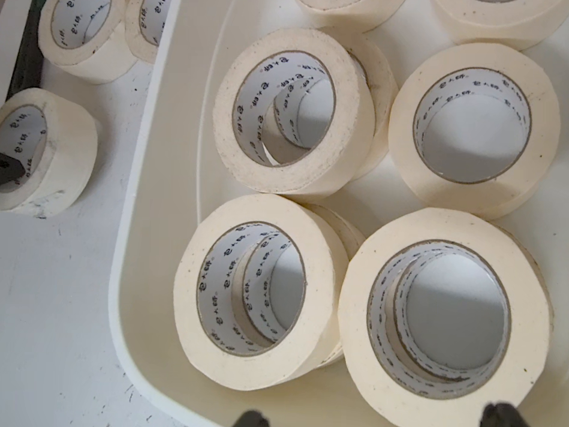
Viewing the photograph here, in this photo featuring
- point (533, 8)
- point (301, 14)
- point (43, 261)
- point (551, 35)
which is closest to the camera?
point (533, 8)

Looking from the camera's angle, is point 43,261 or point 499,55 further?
point 43,261

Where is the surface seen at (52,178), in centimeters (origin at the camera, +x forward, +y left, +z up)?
(42.1, 20.5, 3.1)

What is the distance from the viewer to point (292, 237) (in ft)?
0.872

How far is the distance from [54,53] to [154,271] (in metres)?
0.279

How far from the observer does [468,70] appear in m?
0.271

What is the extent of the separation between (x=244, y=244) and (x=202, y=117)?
115 millimetres

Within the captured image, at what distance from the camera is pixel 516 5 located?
25.9 cm

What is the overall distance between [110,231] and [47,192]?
6.1 centimetres

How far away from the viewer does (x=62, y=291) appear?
0.450 metres

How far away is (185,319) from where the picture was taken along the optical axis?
0.957 feet

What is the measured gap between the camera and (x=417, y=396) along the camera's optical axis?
0.694 ft

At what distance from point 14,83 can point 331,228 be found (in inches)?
17.44

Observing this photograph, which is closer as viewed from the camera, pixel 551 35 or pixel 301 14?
pixel 551 35

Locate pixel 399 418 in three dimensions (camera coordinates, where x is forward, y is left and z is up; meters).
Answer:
(0.214, -0.064, -0.105)

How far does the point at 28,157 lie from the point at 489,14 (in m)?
0.432

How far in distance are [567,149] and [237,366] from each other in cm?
26.7

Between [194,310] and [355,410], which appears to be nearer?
[355,410]

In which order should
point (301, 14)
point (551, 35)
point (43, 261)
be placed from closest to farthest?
point (551, 35) → point (301, 14) → point (43, 261)

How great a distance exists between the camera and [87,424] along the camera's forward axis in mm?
405

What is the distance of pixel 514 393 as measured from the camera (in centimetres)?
19.0

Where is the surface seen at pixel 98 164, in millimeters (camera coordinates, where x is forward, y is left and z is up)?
(465, 185, 48)

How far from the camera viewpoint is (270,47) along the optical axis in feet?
0.989
